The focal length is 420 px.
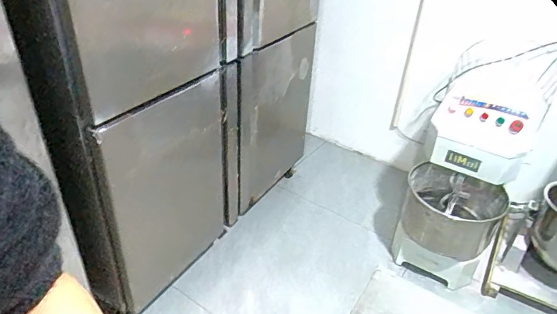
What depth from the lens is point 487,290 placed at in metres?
1.60

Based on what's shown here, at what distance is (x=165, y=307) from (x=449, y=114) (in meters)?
1.25

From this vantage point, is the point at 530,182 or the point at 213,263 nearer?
the point at 530,182

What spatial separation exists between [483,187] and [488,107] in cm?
36.4

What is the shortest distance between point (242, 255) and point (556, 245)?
1178 mm

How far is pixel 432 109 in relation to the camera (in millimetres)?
1824

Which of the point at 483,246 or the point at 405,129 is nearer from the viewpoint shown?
the point at 483,246

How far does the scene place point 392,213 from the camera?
74.12 inches

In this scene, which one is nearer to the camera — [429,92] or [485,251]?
[485,251]

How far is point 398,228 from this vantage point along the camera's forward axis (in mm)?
1776

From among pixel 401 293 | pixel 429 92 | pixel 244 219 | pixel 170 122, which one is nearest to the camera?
pixel 401 293

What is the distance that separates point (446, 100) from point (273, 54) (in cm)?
60.1

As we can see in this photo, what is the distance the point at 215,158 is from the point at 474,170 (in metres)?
0.86

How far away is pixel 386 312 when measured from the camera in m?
0.70

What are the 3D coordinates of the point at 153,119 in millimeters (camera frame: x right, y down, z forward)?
(-396, -118, 1348)

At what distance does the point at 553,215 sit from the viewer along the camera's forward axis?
149.0 cm

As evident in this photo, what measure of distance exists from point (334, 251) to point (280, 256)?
22.7 cm

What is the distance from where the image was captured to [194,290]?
5.599 ft

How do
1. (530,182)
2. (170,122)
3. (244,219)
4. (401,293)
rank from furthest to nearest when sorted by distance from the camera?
(244,219) > (530,182) > (170,122) > (401,293)

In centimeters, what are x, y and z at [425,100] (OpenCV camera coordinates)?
(63.8, -24.8, 184.5)

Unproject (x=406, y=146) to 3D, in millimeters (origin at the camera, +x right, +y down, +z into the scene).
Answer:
(617, -53, 2049)

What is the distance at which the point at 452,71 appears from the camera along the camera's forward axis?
148.3cm

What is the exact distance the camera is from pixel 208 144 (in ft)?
4.68
